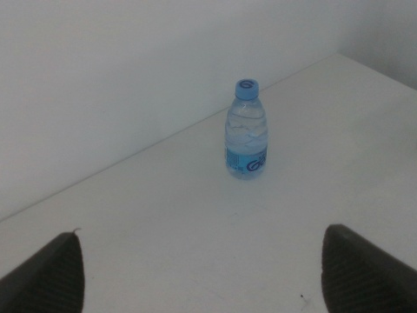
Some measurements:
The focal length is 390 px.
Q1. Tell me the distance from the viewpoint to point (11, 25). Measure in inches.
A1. 17.9 inches

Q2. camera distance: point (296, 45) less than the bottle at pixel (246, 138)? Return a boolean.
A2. False

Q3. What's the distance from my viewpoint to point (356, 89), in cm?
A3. 78.8 centimetres

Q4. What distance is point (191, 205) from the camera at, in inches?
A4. 23.8 inches

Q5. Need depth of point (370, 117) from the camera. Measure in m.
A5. 0.726 metres

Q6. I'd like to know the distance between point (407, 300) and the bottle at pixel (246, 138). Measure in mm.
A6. 494 millimetres

